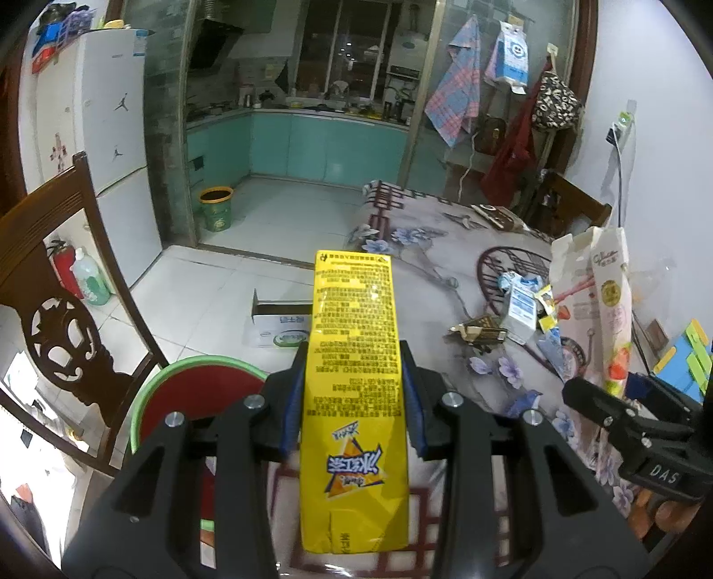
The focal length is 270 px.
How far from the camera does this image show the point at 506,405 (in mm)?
277

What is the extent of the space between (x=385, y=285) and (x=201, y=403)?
16.38 inches

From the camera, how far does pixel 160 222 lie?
4.948ft

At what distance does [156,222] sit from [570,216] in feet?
7.332

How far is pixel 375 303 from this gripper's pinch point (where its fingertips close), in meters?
0.031

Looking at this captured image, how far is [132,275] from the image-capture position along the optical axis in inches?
47.87

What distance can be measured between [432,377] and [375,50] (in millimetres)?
3303

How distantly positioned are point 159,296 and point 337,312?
156.1 cm

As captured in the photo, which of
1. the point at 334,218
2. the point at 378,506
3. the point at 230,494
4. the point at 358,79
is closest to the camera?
the point at 230,494

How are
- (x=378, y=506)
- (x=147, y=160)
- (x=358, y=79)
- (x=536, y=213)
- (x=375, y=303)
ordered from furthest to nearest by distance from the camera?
1. (x=358, y=79)
2. (x=147, y=160)
3. (x=536, y=213)
4. (x=375, y=303)
5. (x=378, y=506)

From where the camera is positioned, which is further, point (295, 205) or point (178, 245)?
point (295, 205)

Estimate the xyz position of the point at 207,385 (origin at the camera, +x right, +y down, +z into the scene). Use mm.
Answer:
(-227, 162, 356)

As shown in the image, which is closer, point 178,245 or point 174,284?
point 174,284

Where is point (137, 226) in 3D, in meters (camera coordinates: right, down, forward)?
(-1.258, -0.307, 1.199)

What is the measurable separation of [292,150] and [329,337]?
2795 millimetres

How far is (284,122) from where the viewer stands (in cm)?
230.4

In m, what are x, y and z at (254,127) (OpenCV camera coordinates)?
(-1.018, -1.543, 2.329)

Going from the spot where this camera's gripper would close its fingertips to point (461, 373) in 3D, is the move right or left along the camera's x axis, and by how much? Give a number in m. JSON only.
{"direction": "right", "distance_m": 0.133}

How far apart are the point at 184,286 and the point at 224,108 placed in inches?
68.07

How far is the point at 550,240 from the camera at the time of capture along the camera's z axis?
0.746m

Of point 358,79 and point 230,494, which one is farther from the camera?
point 358,79

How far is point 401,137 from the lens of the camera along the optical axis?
2320 mm

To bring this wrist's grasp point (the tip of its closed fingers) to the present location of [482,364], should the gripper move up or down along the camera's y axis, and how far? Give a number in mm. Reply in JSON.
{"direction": "down", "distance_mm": 78}

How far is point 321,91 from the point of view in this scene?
2538 millimetres

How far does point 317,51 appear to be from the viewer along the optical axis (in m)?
2.255

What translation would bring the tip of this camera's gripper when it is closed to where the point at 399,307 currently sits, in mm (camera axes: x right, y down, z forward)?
(63, 5, 255)

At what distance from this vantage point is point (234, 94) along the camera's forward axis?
237.4 centimetres
